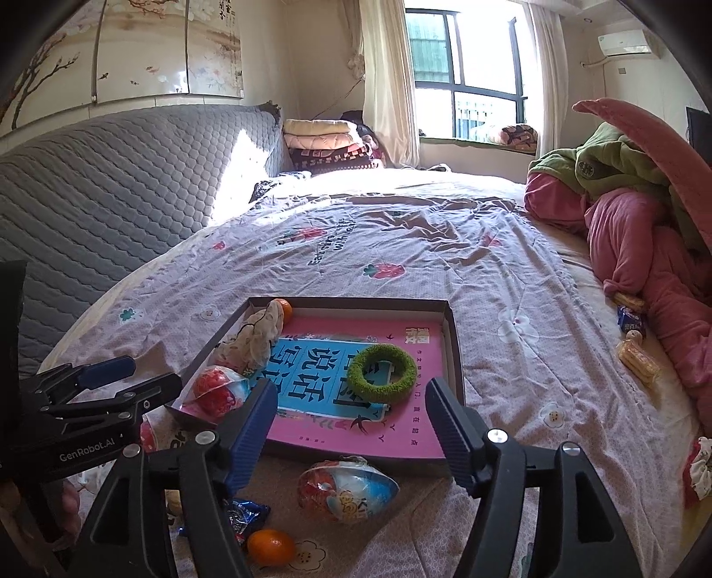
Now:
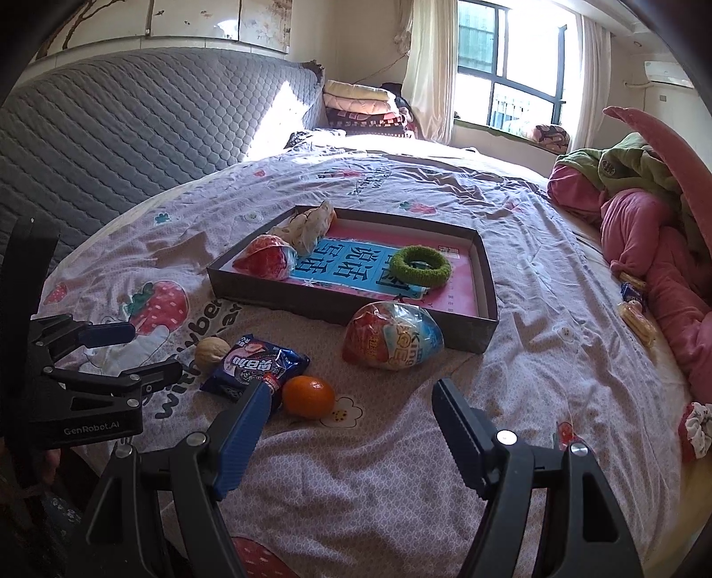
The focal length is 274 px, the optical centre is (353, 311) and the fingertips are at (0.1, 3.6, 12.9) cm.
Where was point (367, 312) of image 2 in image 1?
[309, 482]
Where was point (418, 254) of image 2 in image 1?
[379, 355]
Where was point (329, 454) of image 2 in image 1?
out of view
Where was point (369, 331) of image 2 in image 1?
[313, 502]
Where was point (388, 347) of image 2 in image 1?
[335, 515]
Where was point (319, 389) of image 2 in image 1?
[279, 545]
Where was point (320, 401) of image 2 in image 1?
[280, 556]
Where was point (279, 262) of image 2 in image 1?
[226, 401]
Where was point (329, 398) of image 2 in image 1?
[290, 548]
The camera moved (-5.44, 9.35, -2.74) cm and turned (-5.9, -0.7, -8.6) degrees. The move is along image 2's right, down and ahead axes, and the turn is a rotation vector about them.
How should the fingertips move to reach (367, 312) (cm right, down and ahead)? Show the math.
In image 1: (309, 482)
Lens distortion: too large to triangulate
Depth ≈ 19.9 cm
Right of the camera = (x - centre x) · depth / focal length = (367 - 353) · 19.9 / 274 = 1.0 cm
Down from the camera = (y - centre y) · depth / focal length = (312 - 311) · 19.9 / 274 = 0.1 cm
Offset = (right, down, depth) - fingertips = (1.0, 0.1, 19.9) - (0.1, 3.6, 12.9) = (0.9, -3.5, 7.0) cm
If I closed now, would that point be between the fingertips? no
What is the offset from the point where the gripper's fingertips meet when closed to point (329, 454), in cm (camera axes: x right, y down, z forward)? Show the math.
In image 1: out of view, so can't triangulate
Depth ≈ 16.3 cm
Right of the camera ≈ -1.6 cm
Down from the camera ≈ 9.5 cm
Offset = (right, down, depth) - fingertips = (-1.6, 9.5, 16.3) - (0.1, 3.6, 12.9) = (-1.7, 5.9, 3.4) cm
If I closed now, would that point be between the fingertips? no
